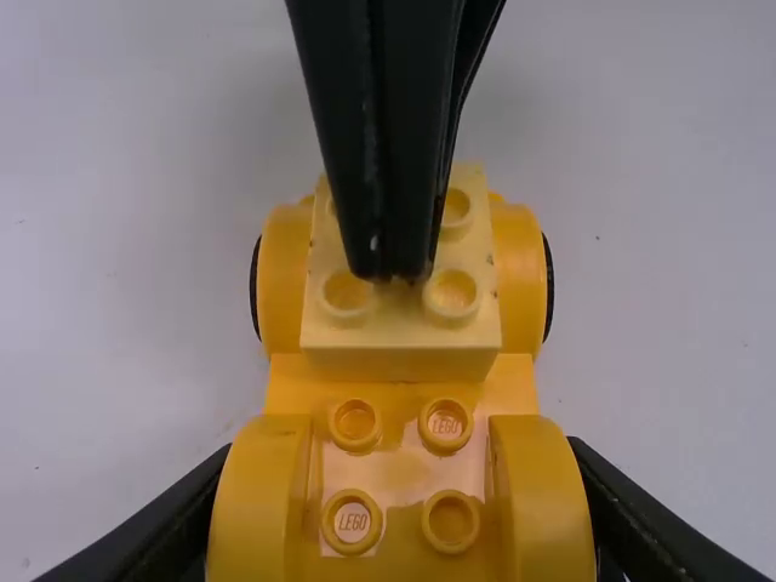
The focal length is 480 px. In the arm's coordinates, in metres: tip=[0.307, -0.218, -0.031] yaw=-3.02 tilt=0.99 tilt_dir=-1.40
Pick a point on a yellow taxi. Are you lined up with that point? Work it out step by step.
Yellow taxi: at (406, 468)
Spot straight below the gripper: (400, 467)
Gap right in the image ~ 0.002 m
Gap up in the image ~ -0.003 m
Image right, in the arm's axes = (cos(yaw), sin(yaw)) = (cos(-3.02), sin(-3.02)) = (-0.993, -0.121)
Image up, in the arm's axes = (-sin(yaw), cos(yaw)) = (0.121, -0.993)
Move = gap right * image right + gap up * image up = 0.002 * (-0.993, -0.121) + (-0.003) * (0.121, -0.993) = (-0.002, 0.003) m
Goal = tip + move = (0.307, -0.218) + (-0.002, 0.003) = (0.305, -0.215) m
Length of the move = sqrt((-0.002)**2 + 0.003**2) = 0.004 m
Lined up (within 0.02 m)? 0.004 < 0.02, so yes
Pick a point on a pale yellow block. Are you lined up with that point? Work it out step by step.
Pale yellow block: at (400, 327)
Spot straight below the gripper: (400, 467)
Gap right in the image ~ 0.003 m
Gap up in the image ~ 0.015 m
Image right, in the arm's axes = (cos(yaw), sin(yaw)) = (cos(-3.02), sin(-3.02)) = (-0.993, -0.121)
Image up, in the arm's axes = (-sin(yaw), cos(yaw)) = (0.121, -0.993)
Move = gap right * image right + gap up * image up = 0.003 * (-0.993, -0.121) + 0.015 * (0.121, -0.993) = (-0.001, -0.015) m
Goal = tip + move = (0.307, -0.218) + (-0.001, -0.015) = (0.306, -0.233) m
Length of the move = sqrt((-0.001)**2 + (-0.015)**2) = 0.015 m
Lined up (within 0.02 m)? 0.015 < 0.02, so yes
